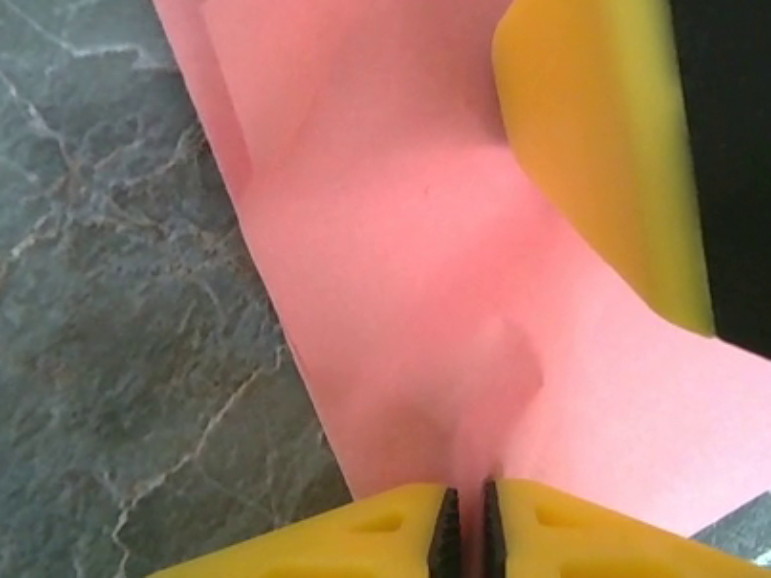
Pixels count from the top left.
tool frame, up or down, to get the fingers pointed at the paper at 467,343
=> up
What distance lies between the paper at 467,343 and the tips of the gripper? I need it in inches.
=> 0.9
